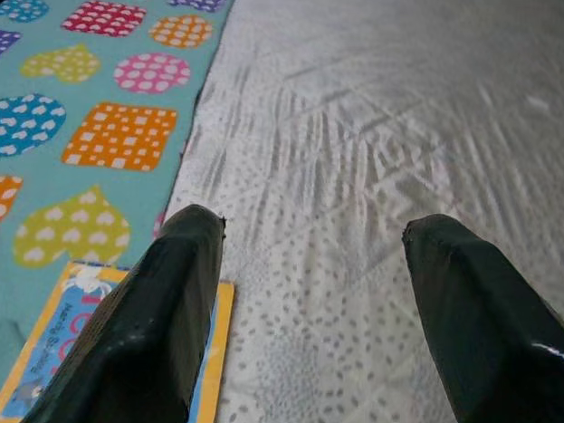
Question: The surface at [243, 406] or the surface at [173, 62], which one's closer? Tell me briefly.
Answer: The surface at [243, 406] is in front.

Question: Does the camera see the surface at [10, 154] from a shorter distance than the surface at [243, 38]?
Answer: Yep.

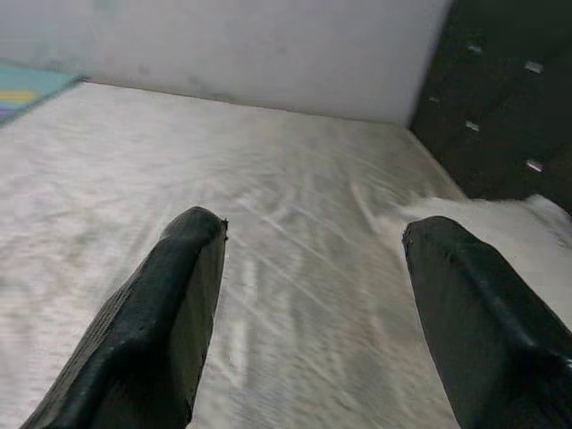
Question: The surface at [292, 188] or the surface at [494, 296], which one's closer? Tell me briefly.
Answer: The surface at [494, 296] is in front.

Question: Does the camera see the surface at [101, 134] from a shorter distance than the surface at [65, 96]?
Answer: Yep.

